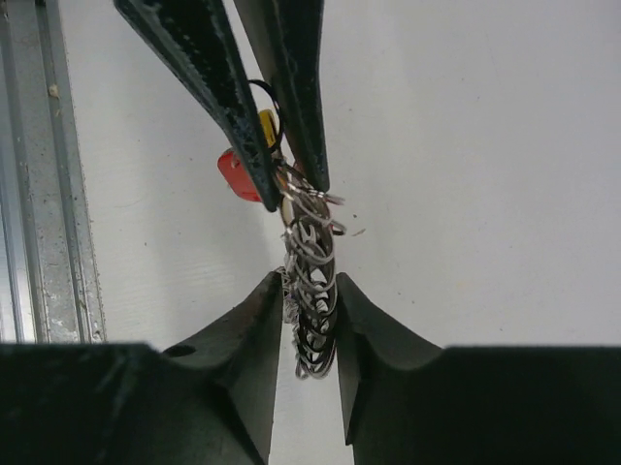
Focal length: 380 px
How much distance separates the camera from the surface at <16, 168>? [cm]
Approx. 30.8 cm.

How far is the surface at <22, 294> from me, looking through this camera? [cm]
Approx. 29.5 cm.

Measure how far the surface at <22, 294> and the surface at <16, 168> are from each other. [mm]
Approx. 105 mm.

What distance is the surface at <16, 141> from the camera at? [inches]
Approx. 12.3 in.

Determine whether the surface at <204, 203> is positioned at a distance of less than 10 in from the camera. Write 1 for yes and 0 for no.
0

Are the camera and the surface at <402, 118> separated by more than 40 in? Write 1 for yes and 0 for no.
0

